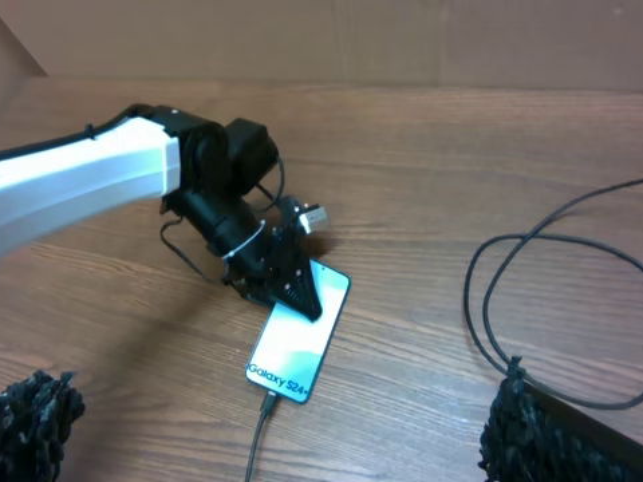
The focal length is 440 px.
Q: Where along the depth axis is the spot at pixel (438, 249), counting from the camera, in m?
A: Looks like 0.541 m.
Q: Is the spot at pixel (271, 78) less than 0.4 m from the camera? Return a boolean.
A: false
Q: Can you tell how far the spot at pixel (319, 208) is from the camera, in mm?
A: 514 mm from the camera.
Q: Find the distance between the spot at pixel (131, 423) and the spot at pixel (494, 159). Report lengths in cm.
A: About 56.2 cm, straight-line.
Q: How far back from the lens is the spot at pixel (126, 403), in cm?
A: The camera is 50.5 cm from the spot at pixel (126, 403).
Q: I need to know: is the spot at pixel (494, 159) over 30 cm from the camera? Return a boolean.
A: true
